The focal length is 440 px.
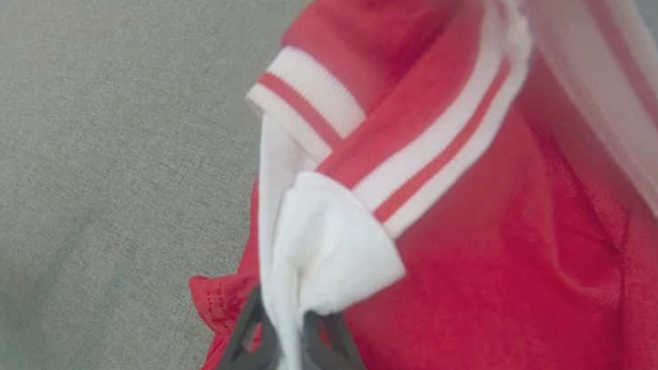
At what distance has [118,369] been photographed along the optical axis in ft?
0.676

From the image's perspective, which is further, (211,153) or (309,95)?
(211,153)

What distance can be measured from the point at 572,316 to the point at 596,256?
2.0cm

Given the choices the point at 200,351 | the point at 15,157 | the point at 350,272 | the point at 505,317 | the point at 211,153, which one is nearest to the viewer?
the point at 350,272

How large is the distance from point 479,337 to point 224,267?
0.121 metres

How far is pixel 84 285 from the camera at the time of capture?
23.0 cm

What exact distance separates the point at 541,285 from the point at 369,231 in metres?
0.079

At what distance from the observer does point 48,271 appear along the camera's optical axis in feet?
0.800

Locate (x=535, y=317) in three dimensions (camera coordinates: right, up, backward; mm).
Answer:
(60, -39, -132)

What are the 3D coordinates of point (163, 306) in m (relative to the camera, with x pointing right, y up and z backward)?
(-0.082, -0.060, -0.209)

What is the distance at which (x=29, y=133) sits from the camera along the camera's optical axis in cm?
30.6

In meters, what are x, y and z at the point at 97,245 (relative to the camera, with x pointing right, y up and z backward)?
(-0.133, -0.034, -0.238)

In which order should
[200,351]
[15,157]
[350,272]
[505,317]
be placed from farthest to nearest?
[15,157], [200,351], [505,317], [350,272]

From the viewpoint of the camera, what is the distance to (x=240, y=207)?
0.708 ft

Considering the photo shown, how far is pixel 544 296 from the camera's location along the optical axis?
0.437 ft

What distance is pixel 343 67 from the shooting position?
0.309 feet

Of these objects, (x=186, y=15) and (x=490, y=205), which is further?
(x=186, y=15)

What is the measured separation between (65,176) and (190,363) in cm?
16.1

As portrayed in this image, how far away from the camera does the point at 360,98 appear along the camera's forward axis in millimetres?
94

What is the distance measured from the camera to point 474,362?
0.127 meters

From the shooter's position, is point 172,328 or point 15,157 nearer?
point 172,328

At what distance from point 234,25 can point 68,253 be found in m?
0.175

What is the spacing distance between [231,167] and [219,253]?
46 mm
